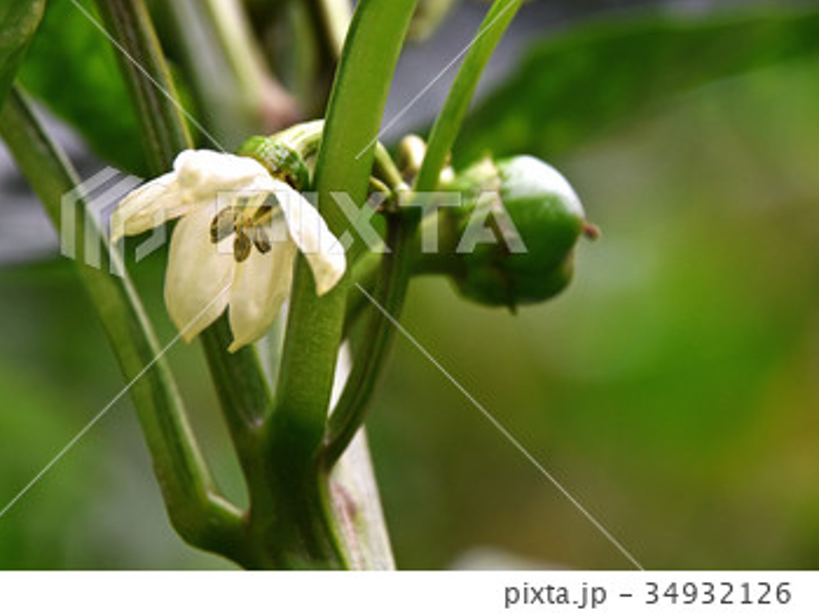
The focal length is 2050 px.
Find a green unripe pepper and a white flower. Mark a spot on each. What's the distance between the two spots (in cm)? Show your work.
Green unripe pepper: pixel (511, 232), depth ≈ 22.9 cm
White flower: pixel (230, 242), depth ≈ 21.4 cm
Gap in the image plane ≈ 3.1 cm
Depth gap = 22.9 - 21.4 = 1.5 cm
Straight-line distance = √(gap in the image plane² + depth gap²) = √(3.1² + 1.5²) = 3.4 cm
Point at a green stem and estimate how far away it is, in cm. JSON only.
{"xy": [134, 356], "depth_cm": 22.3}
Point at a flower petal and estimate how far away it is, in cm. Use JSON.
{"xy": [197, 274], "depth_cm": 21.3}
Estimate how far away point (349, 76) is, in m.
0.204
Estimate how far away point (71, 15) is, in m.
0.298
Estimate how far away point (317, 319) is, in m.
0.208
